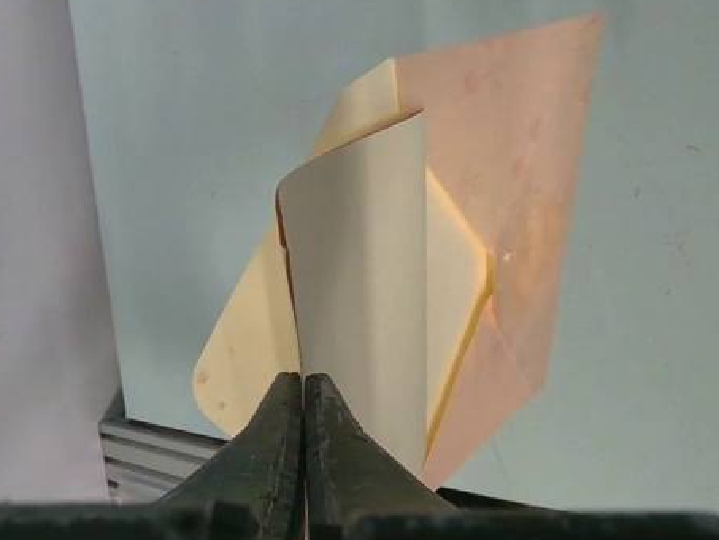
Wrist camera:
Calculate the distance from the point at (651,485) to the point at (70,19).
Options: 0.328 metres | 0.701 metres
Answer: 0.701 metres
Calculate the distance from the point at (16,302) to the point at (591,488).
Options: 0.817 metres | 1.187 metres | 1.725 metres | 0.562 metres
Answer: 0.562 metres
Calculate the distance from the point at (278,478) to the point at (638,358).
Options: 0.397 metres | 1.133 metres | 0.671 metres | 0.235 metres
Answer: 0.397 metres
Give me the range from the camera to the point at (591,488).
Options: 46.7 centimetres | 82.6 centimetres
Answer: 46.7 centimetres
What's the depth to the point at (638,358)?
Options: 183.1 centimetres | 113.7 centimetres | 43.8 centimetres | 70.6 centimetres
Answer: 43.8 centimetres
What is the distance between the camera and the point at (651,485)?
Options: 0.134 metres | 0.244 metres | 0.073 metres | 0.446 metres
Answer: 0.446 metres
